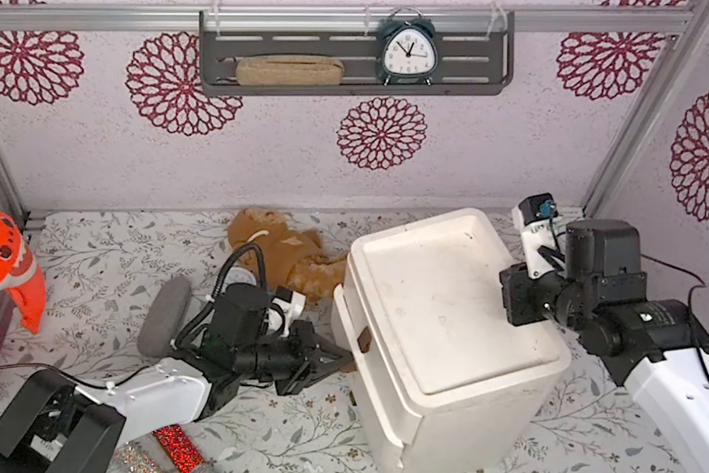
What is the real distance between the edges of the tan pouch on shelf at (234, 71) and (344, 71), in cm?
16.6
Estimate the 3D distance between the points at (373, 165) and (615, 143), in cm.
45.3
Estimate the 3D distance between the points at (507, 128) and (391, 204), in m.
0.27
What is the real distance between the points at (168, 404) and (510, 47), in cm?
74.1
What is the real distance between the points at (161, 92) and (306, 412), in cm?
60.8
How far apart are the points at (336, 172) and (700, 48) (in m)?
0.64
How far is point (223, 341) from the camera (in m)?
0.73
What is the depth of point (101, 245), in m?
1.19
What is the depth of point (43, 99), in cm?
107.6
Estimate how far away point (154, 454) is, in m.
0.91
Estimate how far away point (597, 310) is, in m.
0.58
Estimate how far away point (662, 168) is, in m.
1.07
